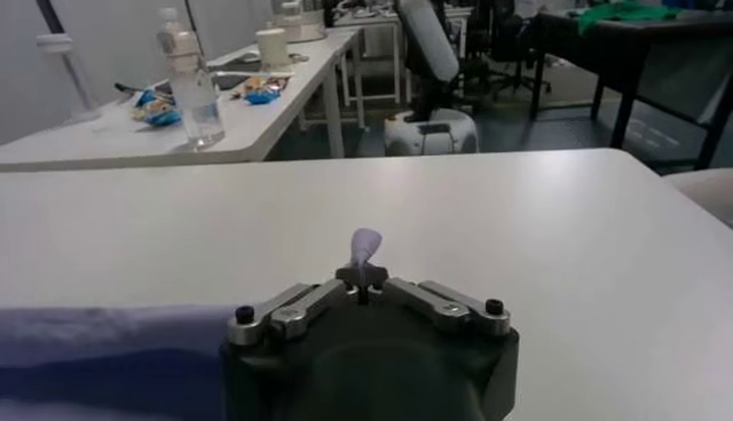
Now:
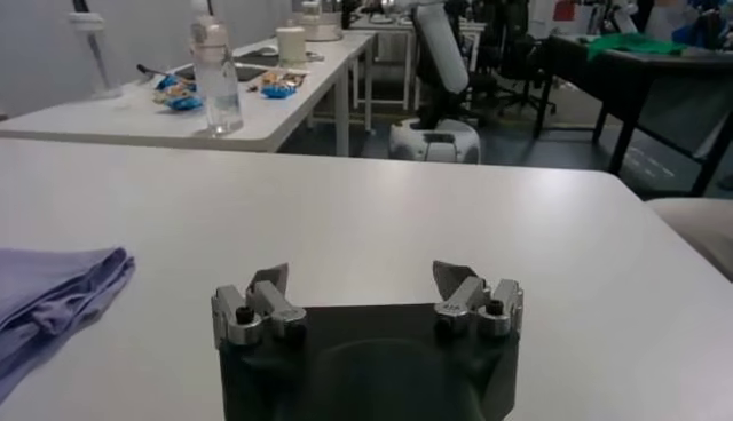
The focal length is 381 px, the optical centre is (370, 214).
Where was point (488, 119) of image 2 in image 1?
[483, 105]
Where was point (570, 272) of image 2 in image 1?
[591, 266]
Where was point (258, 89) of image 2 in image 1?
[241, 97]
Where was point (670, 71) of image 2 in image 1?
[667, 36]
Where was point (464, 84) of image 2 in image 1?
[455, 71]
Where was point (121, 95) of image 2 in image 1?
[100, 116]
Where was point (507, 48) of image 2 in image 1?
[496, 30]
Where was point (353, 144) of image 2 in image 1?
[348, 143]
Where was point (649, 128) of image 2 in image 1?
[650, 98]
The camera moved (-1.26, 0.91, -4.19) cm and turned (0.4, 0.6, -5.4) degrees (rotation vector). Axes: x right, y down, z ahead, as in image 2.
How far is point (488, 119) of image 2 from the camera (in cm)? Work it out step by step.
In image 1: (483, 105)
Lens distortion: small
Without the rotation = (483, 105) rotated by (-0.4, -0.6, 5.4) degrees = (488, 119)
Shift in x = 488 - 488 = 0 px, too small to triangulate
Estimated depth ≈ 341.8 cm
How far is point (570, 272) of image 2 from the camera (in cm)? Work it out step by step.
In image 1: (591, 266)
Lens distortion: small
Without the rotation = (591, 266) rotated by (-0.4, -0.6, 5.4) degrees = (580, 289)
Shift in y = 289 - 272 = 17 px
Pixels from centre = 289 - 214 = 75 px
Depth = (focal length · move down - pixels from centre · move ahead) / shift = (381 · 0.91 - 75 · (-4.19)) / 17 = (346.71 - (-314.25)) / 17 = 660.96 / 17 = 38.9 cm
